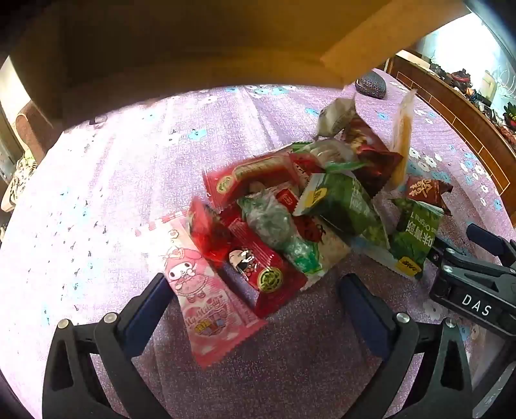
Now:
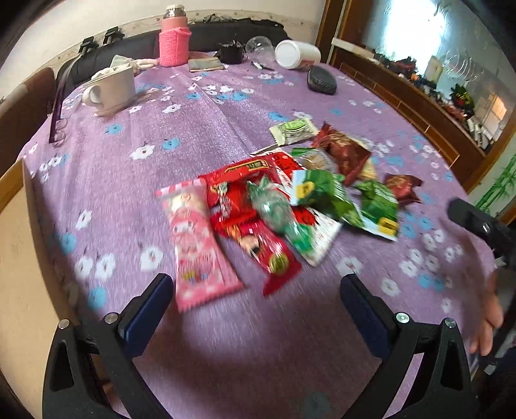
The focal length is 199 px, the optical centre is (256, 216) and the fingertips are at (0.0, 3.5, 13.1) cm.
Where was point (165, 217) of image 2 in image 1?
[172, 204]
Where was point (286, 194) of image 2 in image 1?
[295, 200]
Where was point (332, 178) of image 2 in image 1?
[351, 185]
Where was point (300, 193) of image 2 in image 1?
[310, 201]
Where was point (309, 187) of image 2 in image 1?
[321, 194]
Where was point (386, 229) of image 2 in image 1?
[407, 268]
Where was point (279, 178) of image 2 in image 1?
[299, 179]
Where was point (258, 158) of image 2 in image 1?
[275, 155]
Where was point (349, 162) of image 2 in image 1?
[376, 167]
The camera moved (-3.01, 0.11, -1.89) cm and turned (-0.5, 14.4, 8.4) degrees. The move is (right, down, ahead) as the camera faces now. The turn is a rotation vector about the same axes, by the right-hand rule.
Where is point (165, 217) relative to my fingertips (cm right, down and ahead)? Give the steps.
Match in image 1: (172, 204)
Lens distortion: small
Corrected for the turn = (172, 204) rotated by (0.5, -14.4, -8.4) degrees = (103, 219)
Disparity in x = 103 - 165 = -62 px
Pixels from centre = 103 - 256 = -153 px
Depth = (focal length * move right - pixels from centre * move ahead) / disparity = (199 * (-3.01) - (-153) * (-1.89)) / (-62) = (-598.99 - 289.17) / (-62) = -888.16 / (-62) = 14.3 cm
Right of the camera: about -7.1 cm
Down from the camera: about 0.0 cm
Offset = (right, down, depth) - fingertips = (-7.1, 0.0, 14.3) - (0.0, 3.5, 13.1) = (-7.1, -3.5, 1.2) cm
Between the fingers? no
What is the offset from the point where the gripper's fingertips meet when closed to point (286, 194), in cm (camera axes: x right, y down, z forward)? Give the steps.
Match in image 1: (295, 200)
Lens distortion: small
Corrected for the turn = (295, 200) rotated by (0.5, -14.4, -8.4) degrees = (242, 197)
Disparity in x = 242 - 286 = -44 px
Pixels from centre = 242 - 256 = -14 px
Depth = (focal length * move right - pixels from centre * move ahead) / disparity = (199 * (-3.01) - (-14) * (-1.89)) / (-44) = (-598.99 - 26.46) / (-44) = -625.45 / (-44) = 14.2 cm
Right of the camera = (x - centre x) * depth / focal length = (286 - 256) * 14.2 / 199 = 2.1 cm
Down from the camera = (y - centre y) * depth / focal length = (194 - 216) * 14.2 / 199 = -1.6 cm
Offset = (right, down, depth) - fingertips = (2.1, -1.6, 14.2) - (0.0, 3.5, 13.1) = (2.1, -5.1, 1.1) cm
Between the fingers? no
